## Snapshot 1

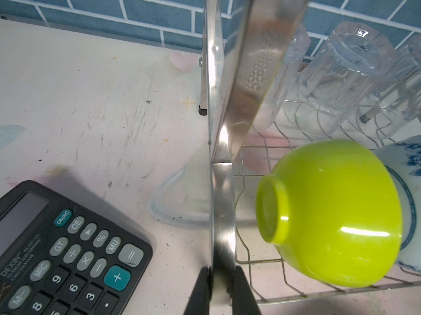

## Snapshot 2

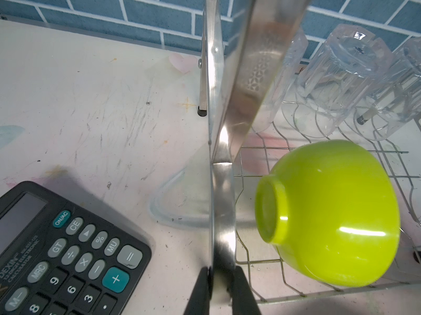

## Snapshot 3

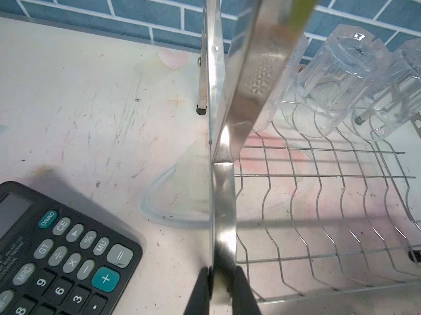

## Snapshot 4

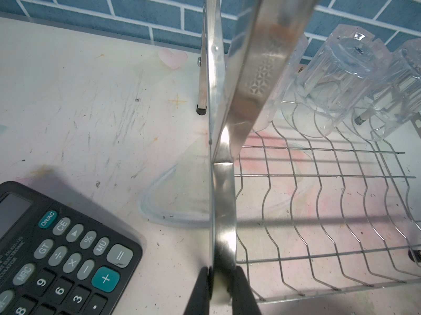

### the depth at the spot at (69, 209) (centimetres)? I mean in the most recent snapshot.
19.2 centimeters

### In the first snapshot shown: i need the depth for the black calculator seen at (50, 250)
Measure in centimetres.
17.4 centimeters

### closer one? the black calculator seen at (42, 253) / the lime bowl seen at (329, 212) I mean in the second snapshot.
the lime bowl

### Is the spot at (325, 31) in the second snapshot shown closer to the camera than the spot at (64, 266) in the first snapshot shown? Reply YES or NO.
NO

